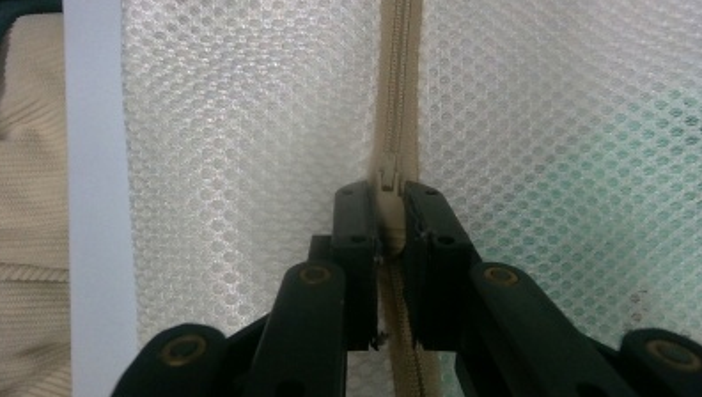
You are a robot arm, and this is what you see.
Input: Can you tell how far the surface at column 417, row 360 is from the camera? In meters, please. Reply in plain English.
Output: It's about 0.093 m away.
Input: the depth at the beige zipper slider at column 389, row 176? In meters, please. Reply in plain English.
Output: I'd estimate 0.100 m.
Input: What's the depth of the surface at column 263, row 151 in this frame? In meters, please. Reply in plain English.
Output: Roughly 0.114 m from the viewpoint.
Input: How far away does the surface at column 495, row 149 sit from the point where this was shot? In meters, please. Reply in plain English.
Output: Maybe 0.115 m.
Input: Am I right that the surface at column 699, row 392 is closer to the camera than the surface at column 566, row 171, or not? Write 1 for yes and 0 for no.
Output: 1
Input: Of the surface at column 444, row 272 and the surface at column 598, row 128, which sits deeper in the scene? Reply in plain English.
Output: The surface at column 598, row 128 is further away.
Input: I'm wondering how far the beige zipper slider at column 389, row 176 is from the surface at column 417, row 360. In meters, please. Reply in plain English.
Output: Looks like 0.046 m.
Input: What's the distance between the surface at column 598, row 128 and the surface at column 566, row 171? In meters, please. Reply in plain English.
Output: About 0.016 m, straight-line.
